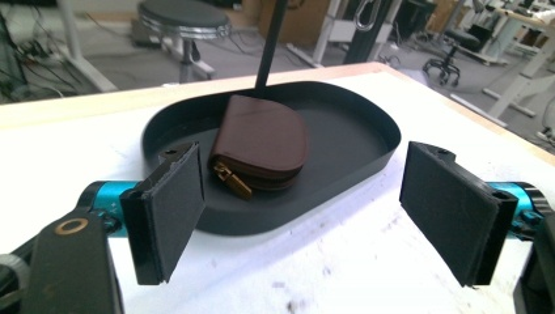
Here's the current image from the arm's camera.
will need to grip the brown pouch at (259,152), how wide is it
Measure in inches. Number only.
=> 3.1
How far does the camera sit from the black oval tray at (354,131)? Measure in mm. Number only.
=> 372
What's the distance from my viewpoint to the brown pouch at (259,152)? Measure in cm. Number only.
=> 24.7
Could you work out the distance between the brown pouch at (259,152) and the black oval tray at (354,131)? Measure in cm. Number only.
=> 17.3
